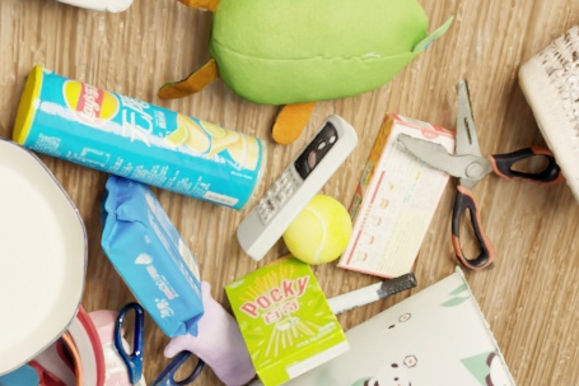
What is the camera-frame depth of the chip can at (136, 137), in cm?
101.5
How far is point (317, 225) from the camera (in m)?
1.07
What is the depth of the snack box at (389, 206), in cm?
112.2
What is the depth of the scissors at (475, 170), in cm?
111.7
